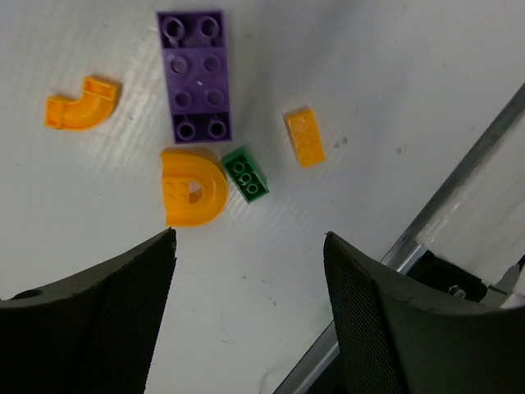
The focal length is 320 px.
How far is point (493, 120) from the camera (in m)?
0.210
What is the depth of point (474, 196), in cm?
22.8
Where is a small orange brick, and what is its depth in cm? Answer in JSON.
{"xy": [304, 137], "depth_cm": 19.1}
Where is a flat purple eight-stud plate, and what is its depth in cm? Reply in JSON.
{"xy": [195, 75], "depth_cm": 16.0}
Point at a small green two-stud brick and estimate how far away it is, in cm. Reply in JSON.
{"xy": [246, 174], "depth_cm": 19.8}
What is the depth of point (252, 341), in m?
0.268
